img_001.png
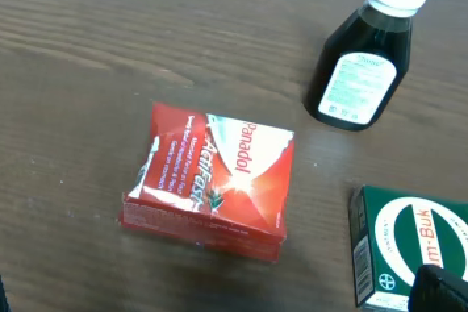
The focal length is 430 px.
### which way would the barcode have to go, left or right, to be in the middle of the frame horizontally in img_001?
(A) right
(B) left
B

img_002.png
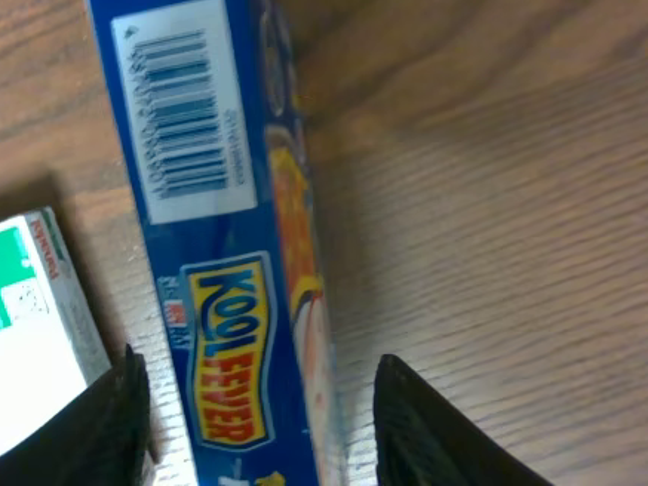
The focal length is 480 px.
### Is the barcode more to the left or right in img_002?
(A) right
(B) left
B

